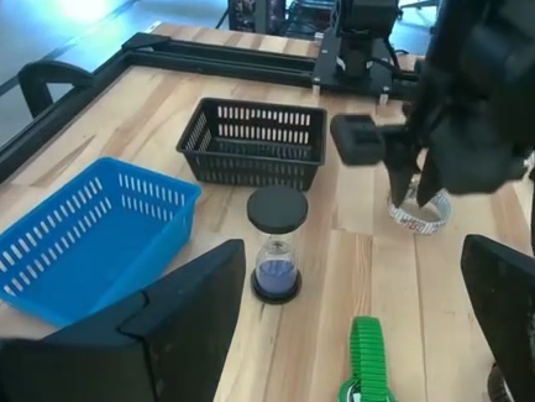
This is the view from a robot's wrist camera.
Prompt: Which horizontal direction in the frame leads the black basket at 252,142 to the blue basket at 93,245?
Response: left

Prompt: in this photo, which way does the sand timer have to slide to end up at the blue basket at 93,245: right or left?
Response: left

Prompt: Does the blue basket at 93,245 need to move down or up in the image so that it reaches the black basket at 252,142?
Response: up

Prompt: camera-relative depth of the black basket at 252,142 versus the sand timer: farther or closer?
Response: farther

